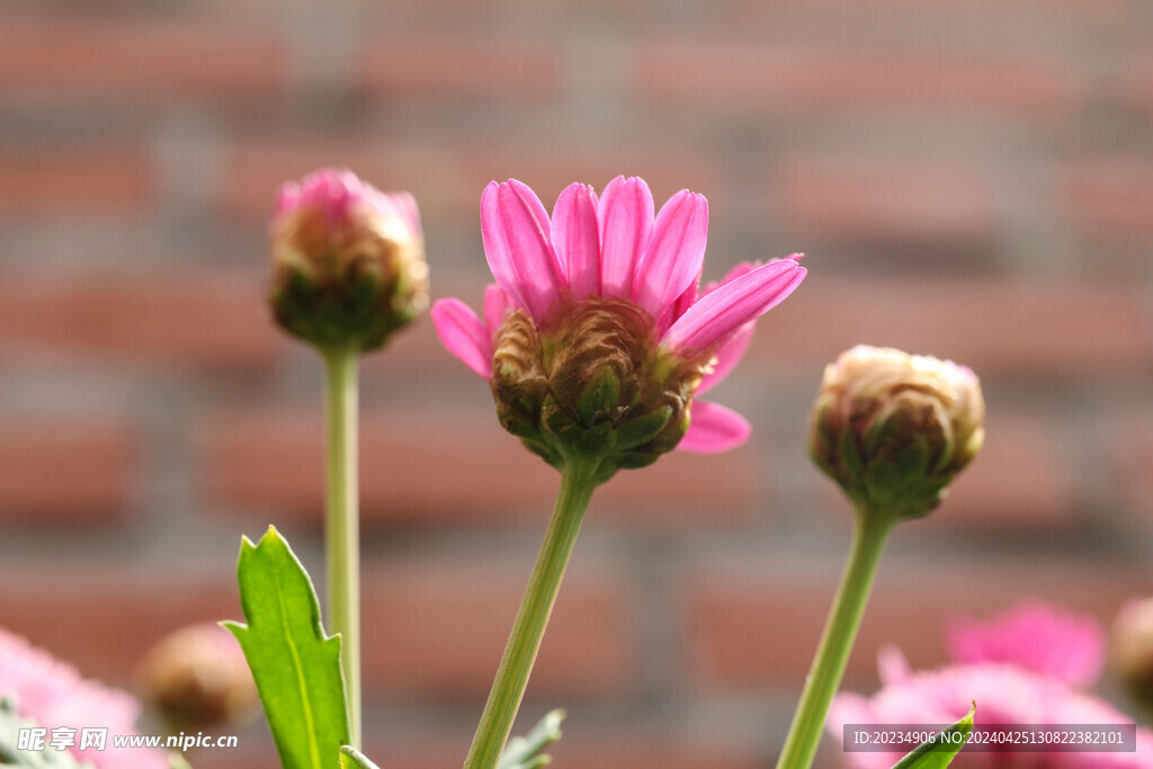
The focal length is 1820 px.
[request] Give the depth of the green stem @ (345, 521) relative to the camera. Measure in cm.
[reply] 14.0 centimetres
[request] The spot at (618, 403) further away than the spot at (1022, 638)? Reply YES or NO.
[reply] NO
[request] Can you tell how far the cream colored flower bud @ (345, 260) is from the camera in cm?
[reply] 14.7 centimetres
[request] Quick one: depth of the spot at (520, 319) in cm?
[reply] 11.7 centimetres
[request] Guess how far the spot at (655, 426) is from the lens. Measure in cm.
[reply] 11.5 centimetres
